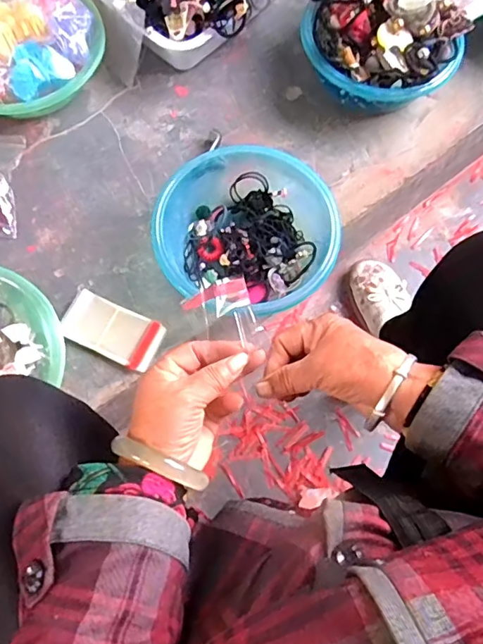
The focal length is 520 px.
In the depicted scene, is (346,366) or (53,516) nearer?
(53,516)

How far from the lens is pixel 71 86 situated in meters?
0.71

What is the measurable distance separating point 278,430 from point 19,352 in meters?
0.41

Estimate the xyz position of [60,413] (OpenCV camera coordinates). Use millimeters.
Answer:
(-148, 75, 422)

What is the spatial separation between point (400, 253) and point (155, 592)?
748mm

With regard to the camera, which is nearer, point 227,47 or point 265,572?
point 265,572

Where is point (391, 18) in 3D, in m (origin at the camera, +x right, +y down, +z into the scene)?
(0.202, -0.406, 0.692)

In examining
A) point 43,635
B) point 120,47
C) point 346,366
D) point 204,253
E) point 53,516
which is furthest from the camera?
point 120,47

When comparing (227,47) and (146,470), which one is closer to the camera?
(146,470)

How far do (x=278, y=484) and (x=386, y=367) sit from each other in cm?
47.8

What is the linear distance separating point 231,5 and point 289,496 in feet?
2.32

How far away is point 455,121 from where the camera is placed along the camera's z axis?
781mm

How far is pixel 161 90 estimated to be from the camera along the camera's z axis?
77.9 centimetres

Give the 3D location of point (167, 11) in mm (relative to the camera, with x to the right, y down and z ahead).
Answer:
(-101, -423, 705)

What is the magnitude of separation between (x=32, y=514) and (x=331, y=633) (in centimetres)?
21.1

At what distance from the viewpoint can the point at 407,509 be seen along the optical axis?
12.56 inches

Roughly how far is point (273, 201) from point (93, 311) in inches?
11.05

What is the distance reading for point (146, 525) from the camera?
331 millimetres

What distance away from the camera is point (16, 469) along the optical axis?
375mm

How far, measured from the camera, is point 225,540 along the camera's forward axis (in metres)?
0.39

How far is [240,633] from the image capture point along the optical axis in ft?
0.76

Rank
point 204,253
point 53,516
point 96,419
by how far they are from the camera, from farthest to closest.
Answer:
point 204,253, point 96,419, point 53,516

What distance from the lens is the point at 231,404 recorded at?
1.281 ft
